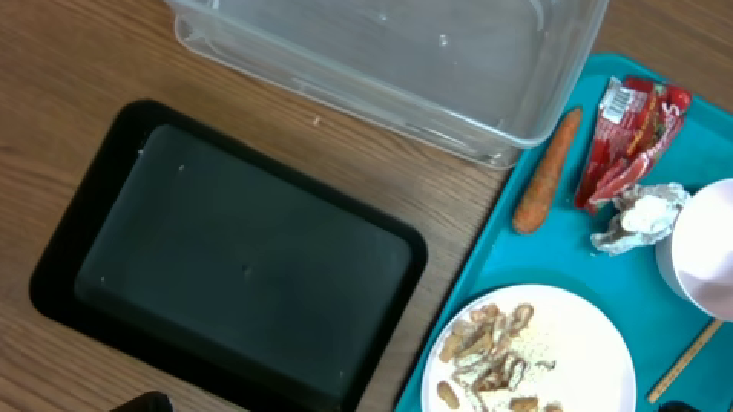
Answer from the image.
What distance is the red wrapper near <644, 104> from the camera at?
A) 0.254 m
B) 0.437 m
B

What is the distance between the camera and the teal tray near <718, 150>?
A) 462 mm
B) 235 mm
A

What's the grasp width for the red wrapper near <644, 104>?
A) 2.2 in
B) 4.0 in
A

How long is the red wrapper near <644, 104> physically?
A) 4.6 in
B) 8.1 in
A

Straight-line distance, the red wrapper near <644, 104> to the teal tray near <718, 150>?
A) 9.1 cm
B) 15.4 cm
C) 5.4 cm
A

